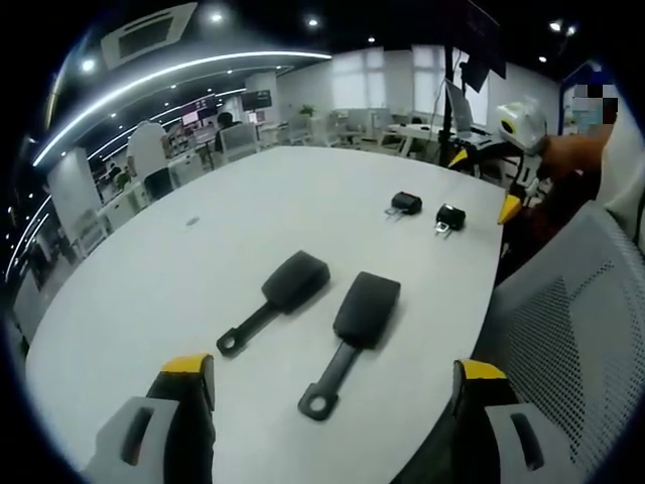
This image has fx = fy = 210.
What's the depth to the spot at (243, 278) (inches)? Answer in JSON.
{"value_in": 10.9}
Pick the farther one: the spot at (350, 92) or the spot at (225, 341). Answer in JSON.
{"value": "spot at (350, 92)"}
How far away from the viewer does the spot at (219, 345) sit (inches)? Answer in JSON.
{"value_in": 7.4}
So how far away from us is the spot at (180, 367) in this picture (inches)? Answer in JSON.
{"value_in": 2.8}
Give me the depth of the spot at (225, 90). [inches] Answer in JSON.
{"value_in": 128.7}
